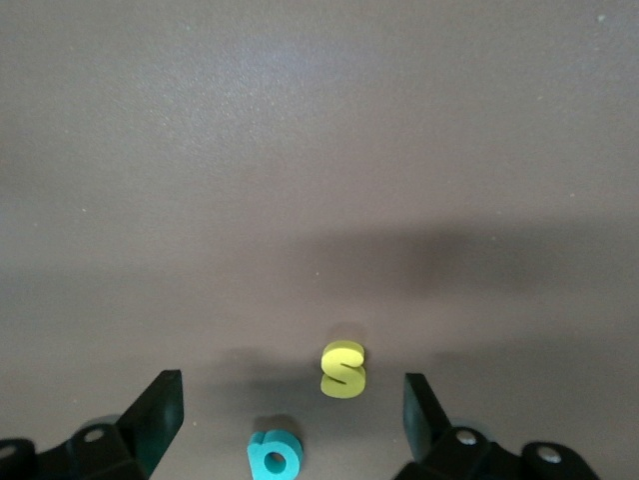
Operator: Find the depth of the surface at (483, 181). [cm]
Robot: Approximately 15.9 cm.
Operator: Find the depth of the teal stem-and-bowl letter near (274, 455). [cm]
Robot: Approximately 18.9 cm.
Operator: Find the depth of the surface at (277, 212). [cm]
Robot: Approximately 17.0 cm.
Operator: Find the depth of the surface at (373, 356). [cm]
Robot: Approximately 17.8 cm.
